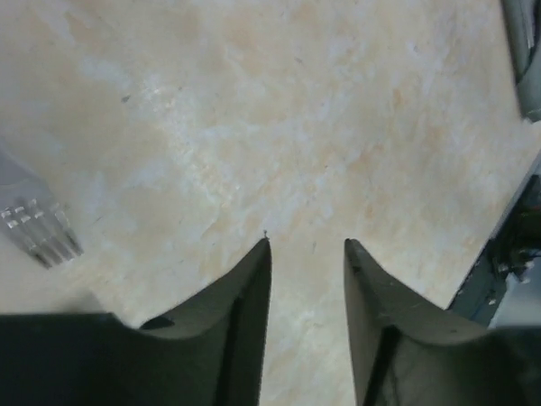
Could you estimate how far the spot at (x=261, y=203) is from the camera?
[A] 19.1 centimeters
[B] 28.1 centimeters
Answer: [B] 28.1 centimeters
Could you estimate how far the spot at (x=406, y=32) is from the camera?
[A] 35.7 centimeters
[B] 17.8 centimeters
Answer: [A] 35.7 centimeters
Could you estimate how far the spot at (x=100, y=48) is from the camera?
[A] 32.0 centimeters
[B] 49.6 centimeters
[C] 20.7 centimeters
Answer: [C] 20.7 centimeters
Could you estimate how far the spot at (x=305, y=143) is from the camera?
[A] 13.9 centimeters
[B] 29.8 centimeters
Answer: [B] 29.8 centimeters
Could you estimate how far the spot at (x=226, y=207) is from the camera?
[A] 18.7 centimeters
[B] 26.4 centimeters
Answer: [B] 26.4 centimeters
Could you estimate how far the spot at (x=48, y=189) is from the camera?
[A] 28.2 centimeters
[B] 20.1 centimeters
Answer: [B] 20.1 centimeters
